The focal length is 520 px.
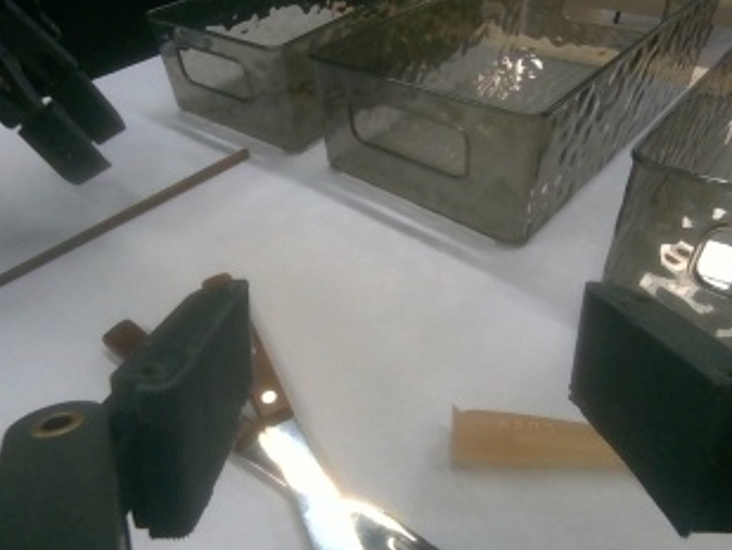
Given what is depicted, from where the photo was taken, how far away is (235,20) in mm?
459

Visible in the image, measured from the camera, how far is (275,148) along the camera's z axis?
1.256 feet

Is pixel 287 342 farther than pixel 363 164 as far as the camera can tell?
No

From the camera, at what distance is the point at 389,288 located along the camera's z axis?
0.872 ft

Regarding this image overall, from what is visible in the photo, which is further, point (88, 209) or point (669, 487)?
point (88, 209)

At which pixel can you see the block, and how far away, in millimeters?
(529, 442), 186 millimeters

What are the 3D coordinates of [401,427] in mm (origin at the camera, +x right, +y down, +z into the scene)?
(14, 61, 206)

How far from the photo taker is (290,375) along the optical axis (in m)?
0.230

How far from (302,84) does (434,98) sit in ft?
0.411

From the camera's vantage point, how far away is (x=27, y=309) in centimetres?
27.8

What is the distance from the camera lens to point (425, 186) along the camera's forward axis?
0.977 ft

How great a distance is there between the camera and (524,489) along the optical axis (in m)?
0.184

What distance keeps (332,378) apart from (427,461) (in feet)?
0.183

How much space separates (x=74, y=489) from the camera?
0.053m

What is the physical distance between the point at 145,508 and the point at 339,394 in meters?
0.155

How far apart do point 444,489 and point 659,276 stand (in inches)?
4.96

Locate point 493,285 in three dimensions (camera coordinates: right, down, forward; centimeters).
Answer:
(6.5, 0.5, 26.0)

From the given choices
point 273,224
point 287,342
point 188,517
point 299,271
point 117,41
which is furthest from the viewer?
point 117,41
